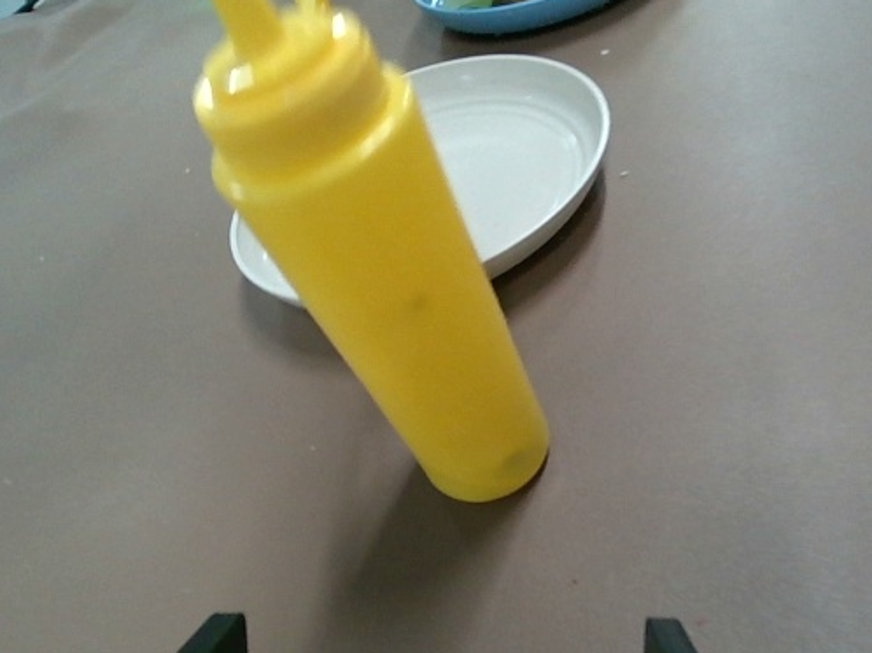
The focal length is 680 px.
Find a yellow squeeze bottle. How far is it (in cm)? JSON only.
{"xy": [326, 163], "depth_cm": 13.5}
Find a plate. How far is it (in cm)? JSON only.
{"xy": [517, 125], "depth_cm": 36.3}
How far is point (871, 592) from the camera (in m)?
0.18
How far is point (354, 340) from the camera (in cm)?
17.4
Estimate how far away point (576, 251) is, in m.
0.30
